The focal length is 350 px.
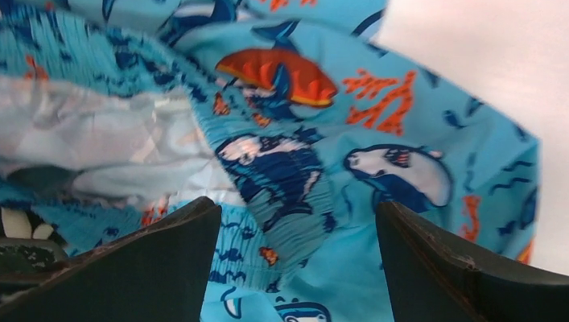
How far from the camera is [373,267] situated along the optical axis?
0.20m

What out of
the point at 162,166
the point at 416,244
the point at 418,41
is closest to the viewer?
the point at 416,244

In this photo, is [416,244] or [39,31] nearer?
[416,244]

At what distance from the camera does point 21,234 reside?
22.0 cm

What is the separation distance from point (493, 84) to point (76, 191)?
0.896 ft

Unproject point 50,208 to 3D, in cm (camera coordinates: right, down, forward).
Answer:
(-15.0, 3.0, 22.9)

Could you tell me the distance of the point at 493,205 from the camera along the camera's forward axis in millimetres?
210

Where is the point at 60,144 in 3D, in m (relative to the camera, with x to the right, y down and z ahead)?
(-0.140, -0.010, 0.224)

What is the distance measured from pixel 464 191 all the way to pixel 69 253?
23.9cm

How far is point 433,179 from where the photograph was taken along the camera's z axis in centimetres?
17.3

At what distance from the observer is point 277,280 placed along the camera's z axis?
180 mm

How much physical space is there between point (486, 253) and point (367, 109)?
0.12 metres

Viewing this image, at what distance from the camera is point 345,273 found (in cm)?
20.0

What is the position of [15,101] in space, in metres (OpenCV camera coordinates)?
(-0.168, -0.038, 0.225)

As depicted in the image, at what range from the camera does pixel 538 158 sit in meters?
0.20

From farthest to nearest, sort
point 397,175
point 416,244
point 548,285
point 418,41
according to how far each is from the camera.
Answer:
point 418,41 > point 397,175 > point 416,244 > point 548,285

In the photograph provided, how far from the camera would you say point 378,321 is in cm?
18.4

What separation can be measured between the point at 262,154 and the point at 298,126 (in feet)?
0.11

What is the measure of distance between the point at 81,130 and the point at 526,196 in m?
0.28

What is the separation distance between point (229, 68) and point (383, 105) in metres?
0.09

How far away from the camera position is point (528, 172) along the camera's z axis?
196mm

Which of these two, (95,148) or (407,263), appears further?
(95,148)

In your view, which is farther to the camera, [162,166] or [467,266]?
[162,166]
